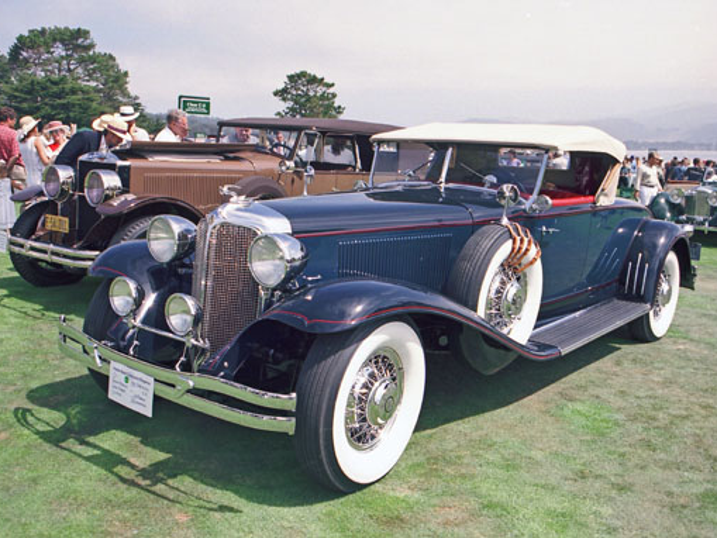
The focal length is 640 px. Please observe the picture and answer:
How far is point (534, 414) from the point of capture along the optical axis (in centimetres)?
397

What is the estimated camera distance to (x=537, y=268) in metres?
4.27

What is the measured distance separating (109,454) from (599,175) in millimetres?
4287

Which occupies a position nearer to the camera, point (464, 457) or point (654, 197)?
point (464, 457)

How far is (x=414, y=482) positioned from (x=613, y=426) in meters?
1.47

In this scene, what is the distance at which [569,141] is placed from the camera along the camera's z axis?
176 inches

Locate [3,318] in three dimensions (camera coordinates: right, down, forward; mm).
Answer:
(-3053, 430, 5497)

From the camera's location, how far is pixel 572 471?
10.7 ft

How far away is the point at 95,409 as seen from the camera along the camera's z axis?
3.78m

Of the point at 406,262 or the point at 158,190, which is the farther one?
the point at 158,190

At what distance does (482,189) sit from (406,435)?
2.09 m

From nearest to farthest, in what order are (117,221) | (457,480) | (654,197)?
(457,480) < (117,221) < (654,197)

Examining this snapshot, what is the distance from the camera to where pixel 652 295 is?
5370 millimetres

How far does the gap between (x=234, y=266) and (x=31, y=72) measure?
72027mm

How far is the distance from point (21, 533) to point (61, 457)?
69 centimetres

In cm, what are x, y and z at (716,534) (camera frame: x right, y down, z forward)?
(152, 113, 272)

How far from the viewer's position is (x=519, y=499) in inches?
116

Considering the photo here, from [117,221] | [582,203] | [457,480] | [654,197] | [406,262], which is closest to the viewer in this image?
[457,480]

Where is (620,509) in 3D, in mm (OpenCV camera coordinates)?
(1185, 1086, 2892)

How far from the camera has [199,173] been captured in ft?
23.0

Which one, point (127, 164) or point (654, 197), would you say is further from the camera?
point (654, 197)

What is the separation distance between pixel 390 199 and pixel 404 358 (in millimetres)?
1291

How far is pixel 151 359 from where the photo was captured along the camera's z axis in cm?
351
